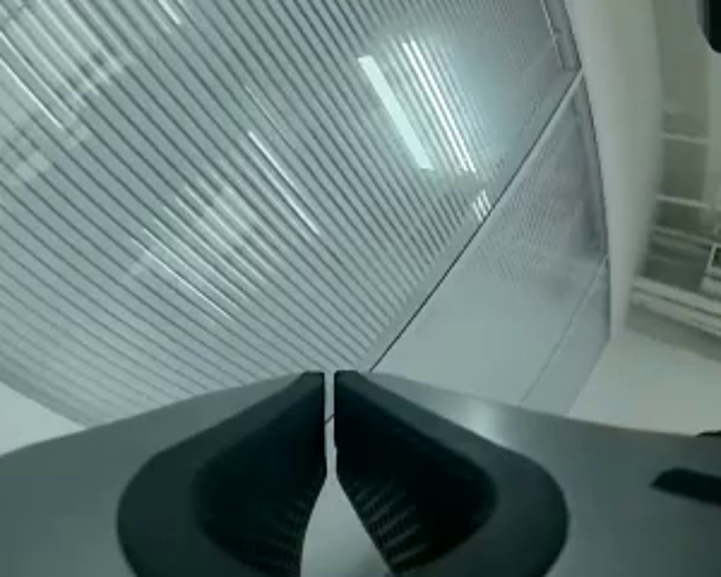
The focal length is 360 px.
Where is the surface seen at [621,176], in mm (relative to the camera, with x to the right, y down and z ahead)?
(1281, -479, 1518)

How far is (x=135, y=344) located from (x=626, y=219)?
7.457ft

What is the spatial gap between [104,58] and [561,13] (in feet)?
4.03

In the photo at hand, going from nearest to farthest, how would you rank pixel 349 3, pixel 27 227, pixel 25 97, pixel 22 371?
pixel 25 97, pixel 27 227, pixel 22 371, pixel 349 3

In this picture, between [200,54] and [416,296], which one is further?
[416,296]

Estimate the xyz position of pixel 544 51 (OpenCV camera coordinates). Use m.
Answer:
(0.567, -0.669, 0.868)

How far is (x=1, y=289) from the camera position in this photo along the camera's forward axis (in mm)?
359

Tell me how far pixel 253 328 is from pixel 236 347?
0.148 ft

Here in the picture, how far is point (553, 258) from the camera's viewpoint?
1300 mm

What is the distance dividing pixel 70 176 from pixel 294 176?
1.081 feet

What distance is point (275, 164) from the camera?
52.9 centimetres

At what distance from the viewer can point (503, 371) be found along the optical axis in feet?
4.47

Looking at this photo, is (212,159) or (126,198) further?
(212,159)

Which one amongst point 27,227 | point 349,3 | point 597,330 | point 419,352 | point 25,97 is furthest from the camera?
point 597,330

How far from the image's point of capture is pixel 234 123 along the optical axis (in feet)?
1.52

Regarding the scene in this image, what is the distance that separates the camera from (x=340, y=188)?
0.62 m

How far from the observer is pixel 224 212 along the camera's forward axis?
51.2 cm

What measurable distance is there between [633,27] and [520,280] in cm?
136.6

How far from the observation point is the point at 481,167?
0.85 m

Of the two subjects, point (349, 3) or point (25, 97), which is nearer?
point (25, 97)

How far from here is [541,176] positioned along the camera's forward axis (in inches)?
40.85

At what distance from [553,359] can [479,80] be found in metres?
1.48

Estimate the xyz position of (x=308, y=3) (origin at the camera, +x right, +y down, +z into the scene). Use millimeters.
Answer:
(-75, -437, 444)
